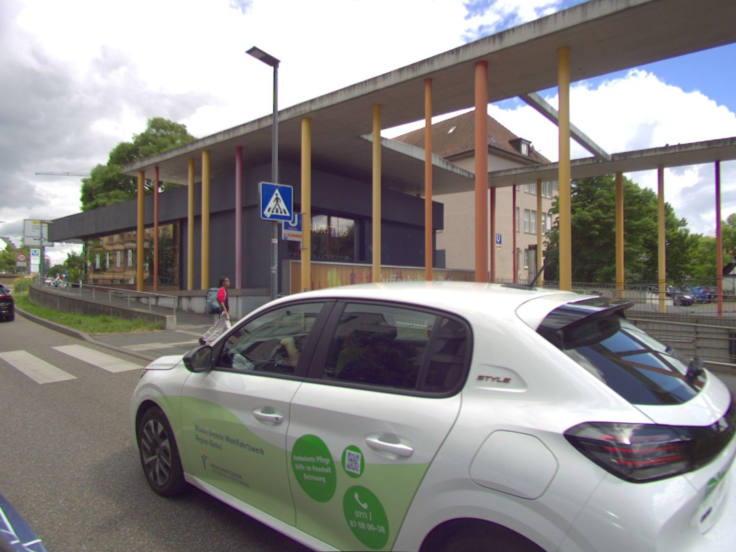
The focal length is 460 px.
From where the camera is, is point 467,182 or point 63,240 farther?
point 63,240

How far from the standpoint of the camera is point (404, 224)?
22275mm

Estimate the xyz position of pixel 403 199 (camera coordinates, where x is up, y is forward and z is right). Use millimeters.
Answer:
(3557, 21958, 1680)

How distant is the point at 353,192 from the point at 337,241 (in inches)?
83.5

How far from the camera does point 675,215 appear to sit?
45522 mm

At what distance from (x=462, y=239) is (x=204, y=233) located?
1047 inches

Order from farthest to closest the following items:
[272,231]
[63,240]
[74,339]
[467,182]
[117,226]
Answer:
[63,240], [117,226], [467,182], [272,231], [74,339]

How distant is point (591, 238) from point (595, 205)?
196cm

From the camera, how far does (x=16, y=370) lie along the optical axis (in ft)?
25.5

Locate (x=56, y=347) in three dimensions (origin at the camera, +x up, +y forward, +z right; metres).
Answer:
(-1.60, 10.50, -7.21)

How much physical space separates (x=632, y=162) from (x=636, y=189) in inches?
460

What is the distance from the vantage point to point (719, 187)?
17869 mm

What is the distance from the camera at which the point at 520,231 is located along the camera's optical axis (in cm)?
4141

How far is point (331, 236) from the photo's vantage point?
19319mm

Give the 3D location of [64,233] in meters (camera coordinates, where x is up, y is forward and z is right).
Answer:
(2.64, 29.05, -19.52)

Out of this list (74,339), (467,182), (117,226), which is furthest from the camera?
(117,226)

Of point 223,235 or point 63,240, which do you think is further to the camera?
point 63,240

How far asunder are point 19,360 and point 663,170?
21.7 m

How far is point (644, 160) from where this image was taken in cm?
1817

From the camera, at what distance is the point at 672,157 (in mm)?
17657

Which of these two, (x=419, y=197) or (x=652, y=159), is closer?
(x=652, y=159)

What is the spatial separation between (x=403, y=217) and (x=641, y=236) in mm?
17060

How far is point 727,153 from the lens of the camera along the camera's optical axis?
16919 mm
